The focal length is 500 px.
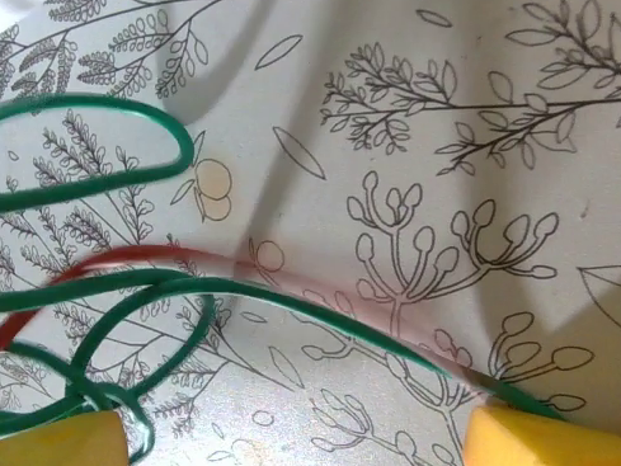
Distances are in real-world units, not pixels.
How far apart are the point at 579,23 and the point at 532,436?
0.061 m

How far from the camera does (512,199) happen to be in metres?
0.080

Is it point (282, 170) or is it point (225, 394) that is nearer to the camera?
point (282, 170)

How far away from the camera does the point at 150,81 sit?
10.6 cm

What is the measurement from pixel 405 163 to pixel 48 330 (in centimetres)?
12.3

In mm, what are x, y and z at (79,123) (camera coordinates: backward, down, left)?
(-119, -27, 56)

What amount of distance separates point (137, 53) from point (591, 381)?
107mm

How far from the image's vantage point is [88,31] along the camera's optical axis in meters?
0.110

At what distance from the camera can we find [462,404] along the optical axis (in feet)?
0.305

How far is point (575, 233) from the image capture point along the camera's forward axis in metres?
0.077

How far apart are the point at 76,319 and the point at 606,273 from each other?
0.429 ft

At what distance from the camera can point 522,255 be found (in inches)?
3.20

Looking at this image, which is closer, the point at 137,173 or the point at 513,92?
the point at 513,92

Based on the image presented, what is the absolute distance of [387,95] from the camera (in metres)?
0.084

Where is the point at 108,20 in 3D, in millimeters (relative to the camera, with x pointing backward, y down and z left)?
(-107, -46, 44)

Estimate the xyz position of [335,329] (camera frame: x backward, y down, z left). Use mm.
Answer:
(-101, 20, -5)

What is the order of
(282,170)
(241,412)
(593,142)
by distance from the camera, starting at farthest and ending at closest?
(241,412) > (282,170) > (593,142)

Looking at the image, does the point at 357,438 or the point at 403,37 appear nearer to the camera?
the point at 403,37

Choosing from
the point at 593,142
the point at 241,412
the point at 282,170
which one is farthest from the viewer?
the point at 241,412

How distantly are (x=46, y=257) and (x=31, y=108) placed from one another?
1.64 inches

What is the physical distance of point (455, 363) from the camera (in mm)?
91

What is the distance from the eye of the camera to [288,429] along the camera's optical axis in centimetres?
11.4

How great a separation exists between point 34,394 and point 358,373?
0.123 meters
